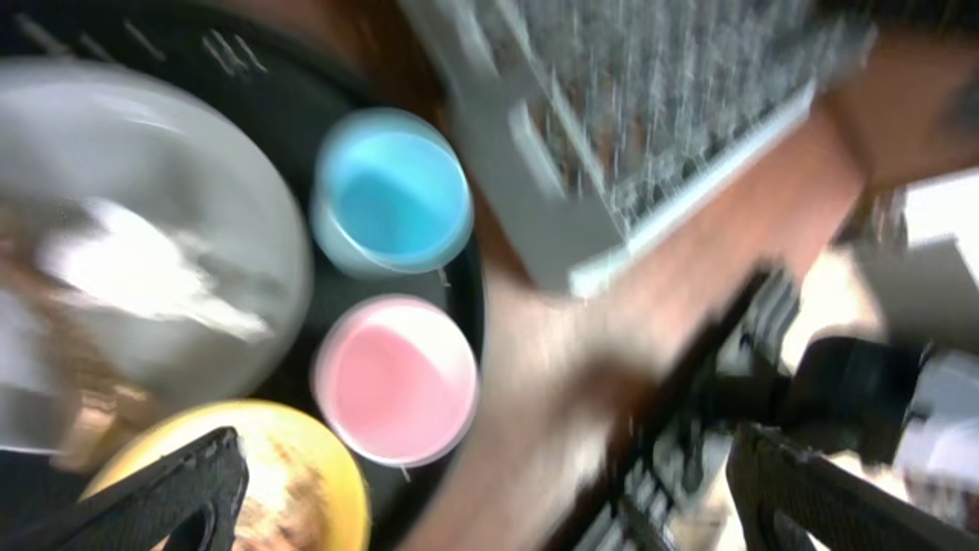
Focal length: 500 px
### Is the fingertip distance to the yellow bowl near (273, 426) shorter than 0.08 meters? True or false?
False.

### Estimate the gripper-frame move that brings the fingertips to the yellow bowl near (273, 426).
Left by 0.113 meters, down by 0.111 meters, forward by 0.126 meters.

